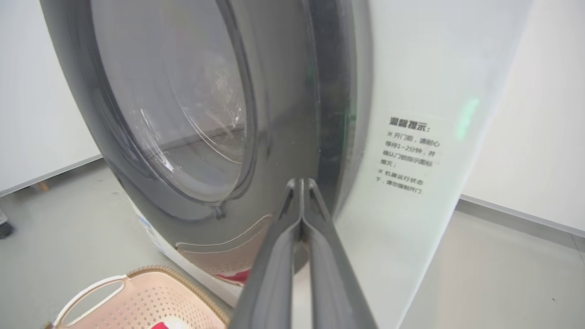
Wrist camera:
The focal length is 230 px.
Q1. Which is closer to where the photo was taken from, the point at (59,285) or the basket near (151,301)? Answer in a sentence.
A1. The basket near (151,301) is in front.

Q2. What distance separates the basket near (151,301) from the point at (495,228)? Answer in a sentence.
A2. They're about 101.1 cm apart.

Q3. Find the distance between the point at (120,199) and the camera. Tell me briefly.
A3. Close to 84.3 cm.

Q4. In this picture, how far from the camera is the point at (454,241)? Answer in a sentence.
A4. The camera is 68.3 cm from the point at (454,241).

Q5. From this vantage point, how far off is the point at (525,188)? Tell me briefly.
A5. Roughly 65.0 cm.

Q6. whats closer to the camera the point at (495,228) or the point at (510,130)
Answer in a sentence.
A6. The nearer one is the point at (510,130).

